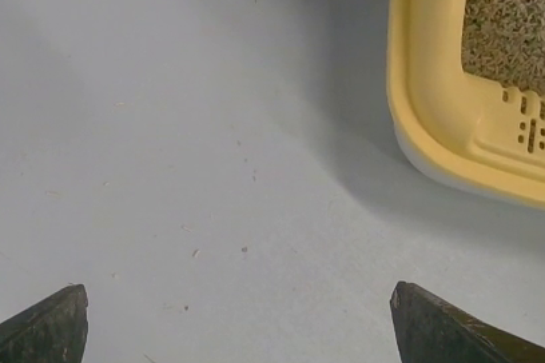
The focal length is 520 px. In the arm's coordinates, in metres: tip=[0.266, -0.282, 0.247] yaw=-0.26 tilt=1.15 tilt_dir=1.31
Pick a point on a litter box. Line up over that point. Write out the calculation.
Litter box: at (484, 135)
Where the gripper would land: (247, 342)
Offset right in the picture ≈ 0.140 m
Offset up in the picture ≈ 0.112 m
Picture right, in the arm's axes = (cos(yaw), sin(yaw)) = (cos(-0.26), sin(-0.26)) = (0.966, -0.257)
Picture up, in the arm's axes = (-sin(yaw), cos(yaw)) = (0.257, 0.966)
Move = offset right × picture right + offset up × picture up = 0.140 × (0.966, -0.257) + 0.112 × (0.257, 0.966) = (0.164, 0.072) m
New position = tip + move = (0.266, -0.282) + (0.164, 0.072) = (0.430, -0.210) m
Length of the move = √(0.164² + 0.072²) = 0.179 m
Lined up before moving (within 0.02 m)? 0.179 ≥ 0.02, so no
